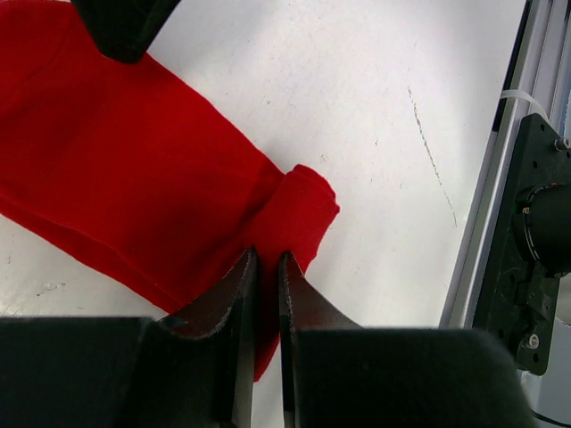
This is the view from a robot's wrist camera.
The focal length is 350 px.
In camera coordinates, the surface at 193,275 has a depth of 0.147 m.
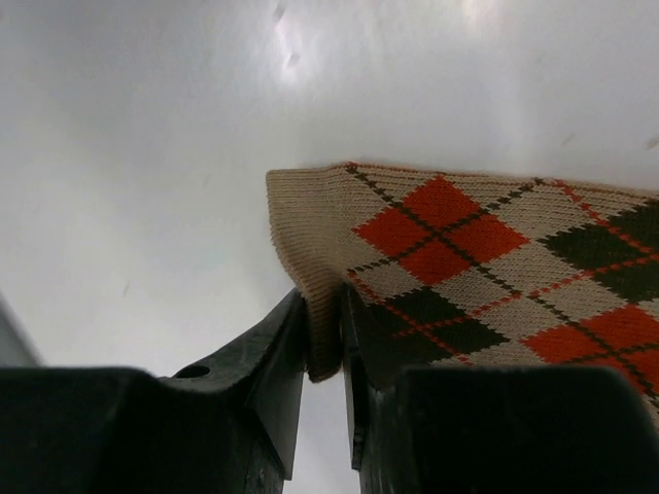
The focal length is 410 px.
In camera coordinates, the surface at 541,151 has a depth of 0.123 m.
